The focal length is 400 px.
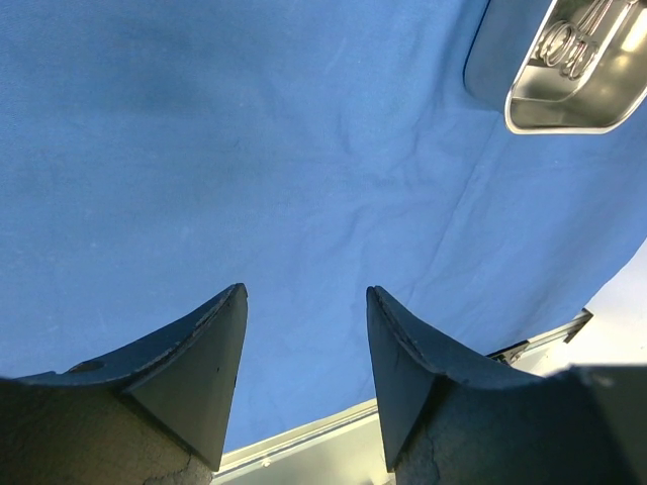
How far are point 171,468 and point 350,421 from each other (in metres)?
0.543

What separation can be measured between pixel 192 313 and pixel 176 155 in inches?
4.54

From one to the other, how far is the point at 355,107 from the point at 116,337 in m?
0.210

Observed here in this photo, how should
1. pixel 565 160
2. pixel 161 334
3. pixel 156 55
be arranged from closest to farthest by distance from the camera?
1. pixel 161 334
2. pixel 156 55
3. pixel 565 160

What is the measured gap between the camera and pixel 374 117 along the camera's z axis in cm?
24.1

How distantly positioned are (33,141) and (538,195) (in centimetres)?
41.0

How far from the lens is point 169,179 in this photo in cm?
20.6

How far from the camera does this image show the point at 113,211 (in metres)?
0.203

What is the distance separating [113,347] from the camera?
26.2 centimetres

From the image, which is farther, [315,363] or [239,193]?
[315,363]

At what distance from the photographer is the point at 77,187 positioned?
0.612ft

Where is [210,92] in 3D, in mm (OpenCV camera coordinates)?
(-52, -73, 187)

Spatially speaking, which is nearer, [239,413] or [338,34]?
[338,34]

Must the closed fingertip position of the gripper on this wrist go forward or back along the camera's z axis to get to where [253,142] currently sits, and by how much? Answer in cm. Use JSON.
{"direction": "forward", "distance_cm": 6.5}

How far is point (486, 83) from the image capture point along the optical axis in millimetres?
240

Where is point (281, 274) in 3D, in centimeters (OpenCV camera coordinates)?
(-2.9, 2.0, 29.4)

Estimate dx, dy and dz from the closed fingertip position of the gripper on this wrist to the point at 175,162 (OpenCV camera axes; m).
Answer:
(-0.069, -0.060, 0.052)

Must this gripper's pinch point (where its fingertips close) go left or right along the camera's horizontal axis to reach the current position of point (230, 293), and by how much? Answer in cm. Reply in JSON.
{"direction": "left", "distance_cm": 2.4}

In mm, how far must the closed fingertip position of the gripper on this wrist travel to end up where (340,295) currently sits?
200

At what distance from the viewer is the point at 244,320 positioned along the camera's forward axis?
0.481ft

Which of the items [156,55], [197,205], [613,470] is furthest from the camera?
[197,205]

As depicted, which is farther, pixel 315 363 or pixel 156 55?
pixel 315 363

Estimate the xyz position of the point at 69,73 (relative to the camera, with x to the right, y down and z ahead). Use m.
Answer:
(-0.101, -0.070, 0.157)

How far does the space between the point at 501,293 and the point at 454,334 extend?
0.082 metres

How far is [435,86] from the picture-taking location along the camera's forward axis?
0.813 ft

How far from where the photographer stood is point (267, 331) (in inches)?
13.08

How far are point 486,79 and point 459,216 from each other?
0.459 ft
